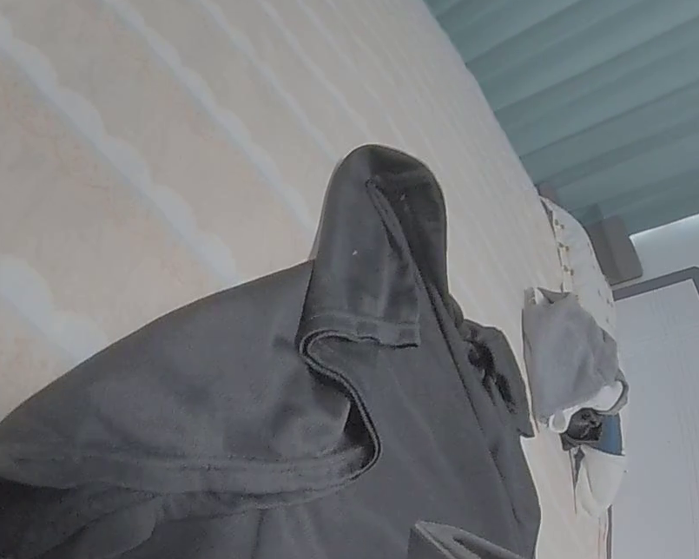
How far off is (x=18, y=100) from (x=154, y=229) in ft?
0.25

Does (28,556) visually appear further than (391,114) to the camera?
No

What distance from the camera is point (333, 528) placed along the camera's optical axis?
0.21m

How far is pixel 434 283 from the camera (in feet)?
1.19

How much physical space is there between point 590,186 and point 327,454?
1934mm

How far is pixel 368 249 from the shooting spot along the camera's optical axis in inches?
12.09

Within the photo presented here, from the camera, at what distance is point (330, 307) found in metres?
0.25

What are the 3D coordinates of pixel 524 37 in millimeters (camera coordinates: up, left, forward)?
(792, -619, 1456)

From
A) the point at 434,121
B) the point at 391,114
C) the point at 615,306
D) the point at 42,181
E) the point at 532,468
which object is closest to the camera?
the point at 42,181

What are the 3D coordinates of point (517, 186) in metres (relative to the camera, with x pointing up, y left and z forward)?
(0.226, -0.415, 1.130)

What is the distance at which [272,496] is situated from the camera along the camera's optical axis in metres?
0.18

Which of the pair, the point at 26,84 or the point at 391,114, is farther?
the point at 391,114

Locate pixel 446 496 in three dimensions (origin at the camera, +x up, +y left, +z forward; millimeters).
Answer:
(-156, -78, 320)

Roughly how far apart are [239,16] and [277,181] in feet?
0.45

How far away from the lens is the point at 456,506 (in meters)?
0.33

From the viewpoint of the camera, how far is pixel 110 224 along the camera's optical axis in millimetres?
156

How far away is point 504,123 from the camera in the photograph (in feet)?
5.49

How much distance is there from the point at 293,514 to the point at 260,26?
32.0cm

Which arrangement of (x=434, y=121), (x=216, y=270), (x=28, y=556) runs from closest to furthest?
1. (x=28, y=556)
2. (x=216, y=270)
3. (x=434, y=121)

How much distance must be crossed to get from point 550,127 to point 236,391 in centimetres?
178.2

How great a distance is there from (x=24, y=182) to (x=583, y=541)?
1.11 metres

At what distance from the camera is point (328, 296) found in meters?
0.25

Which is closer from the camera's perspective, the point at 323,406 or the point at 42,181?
the point at 42,181
